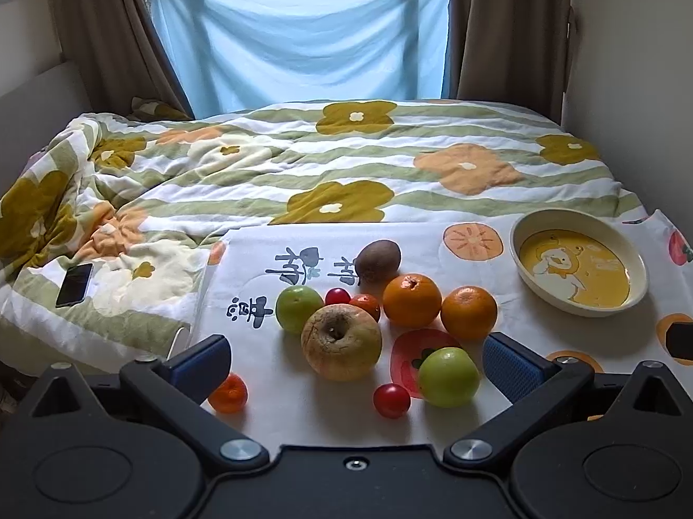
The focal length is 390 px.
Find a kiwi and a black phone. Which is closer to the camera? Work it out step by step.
Kiwi: pixel (379, 260), depth ≈ 44.7 cm
Black phone: pixel (73, 291), depth ≈ 70.2 cm
Depths: 44.7 < 70.2
Closer to the camera: kiwi
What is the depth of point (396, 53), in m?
1.564
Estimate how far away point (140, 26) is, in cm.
127.1
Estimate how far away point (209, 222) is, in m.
0.898
